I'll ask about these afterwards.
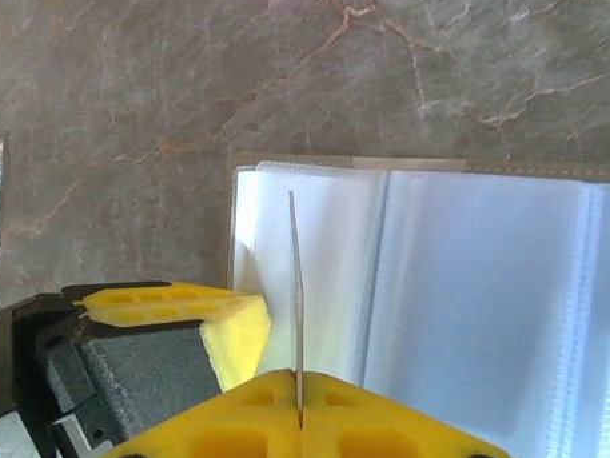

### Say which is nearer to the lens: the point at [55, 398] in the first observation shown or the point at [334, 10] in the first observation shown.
the point at [55, 398] in the first observation shown

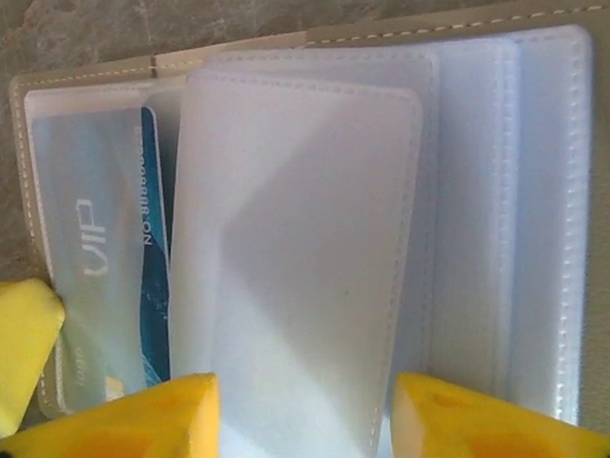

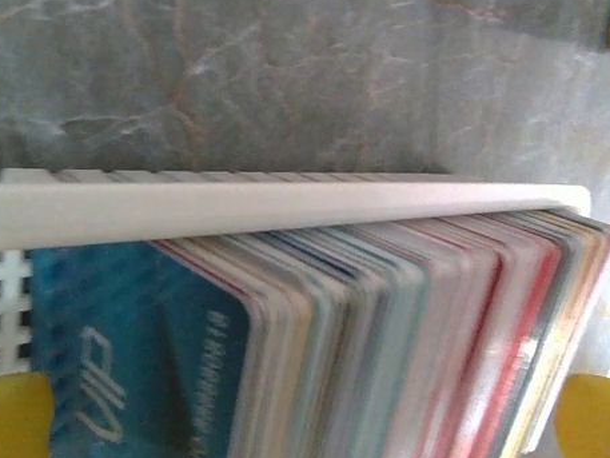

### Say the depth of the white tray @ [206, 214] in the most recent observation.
0.072 m

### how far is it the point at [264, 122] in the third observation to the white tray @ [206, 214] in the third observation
0.057 m

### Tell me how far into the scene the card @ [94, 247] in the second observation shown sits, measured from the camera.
0.136 m

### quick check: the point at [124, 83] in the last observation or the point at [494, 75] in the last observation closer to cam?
the point at [124, 83] in the last observation

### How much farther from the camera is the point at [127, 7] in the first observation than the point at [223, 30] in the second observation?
0.188 m

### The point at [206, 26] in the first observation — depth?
0.255 m

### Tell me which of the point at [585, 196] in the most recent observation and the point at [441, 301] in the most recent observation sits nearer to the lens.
the point at [441, 301] in the most recent observation

